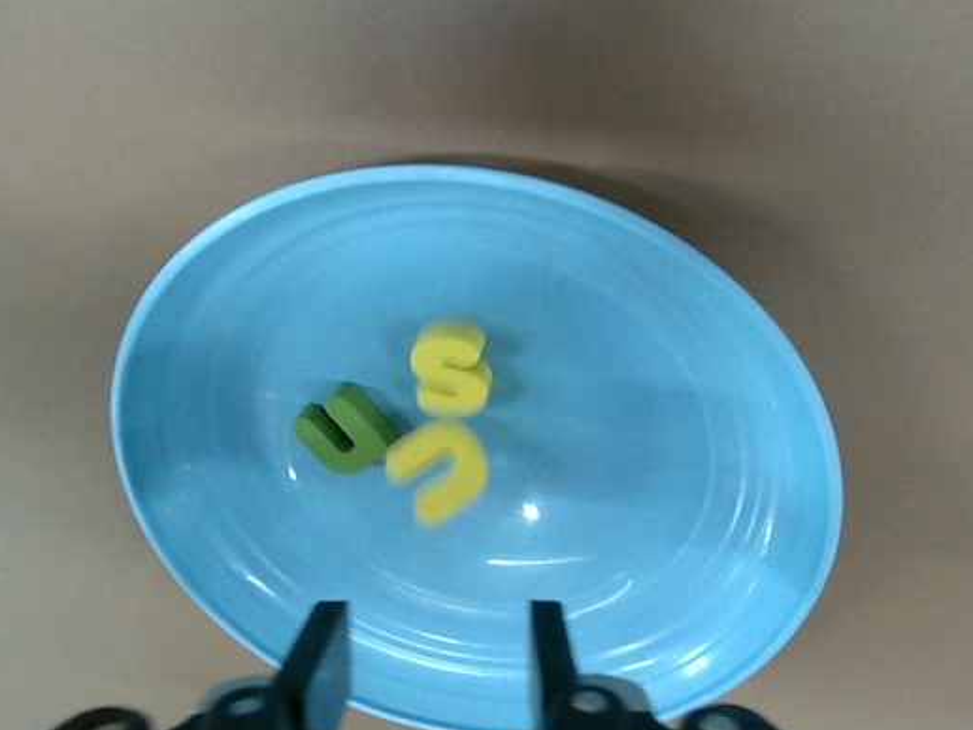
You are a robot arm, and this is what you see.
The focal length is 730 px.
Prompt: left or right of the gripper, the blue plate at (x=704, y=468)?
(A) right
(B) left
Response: (A) right

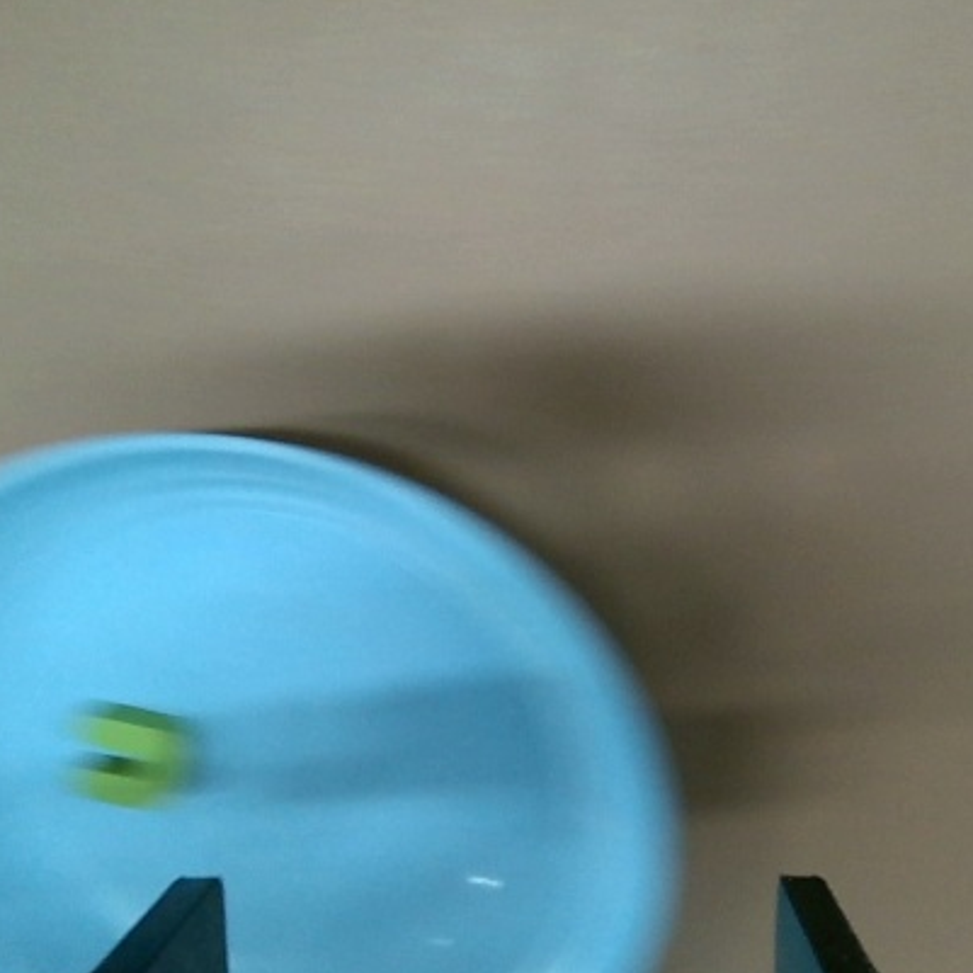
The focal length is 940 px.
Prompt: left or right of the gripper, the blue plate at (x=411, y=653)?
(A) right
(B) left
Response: (B) left

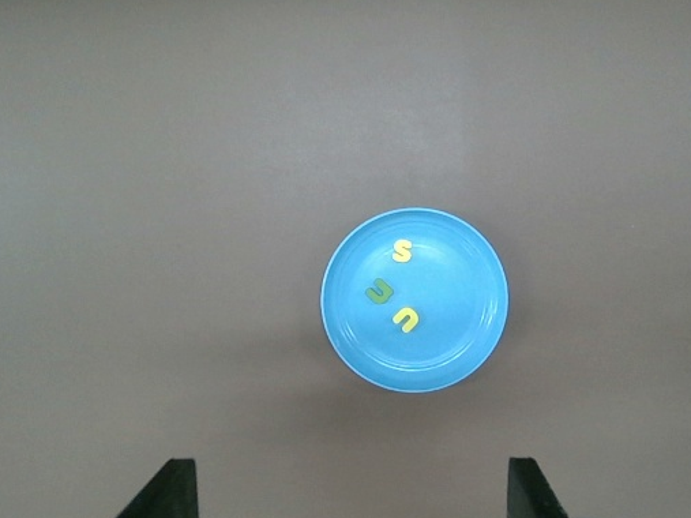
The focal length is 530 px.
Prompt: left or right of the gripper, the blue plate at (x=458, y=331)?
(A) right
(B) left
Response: (A) right

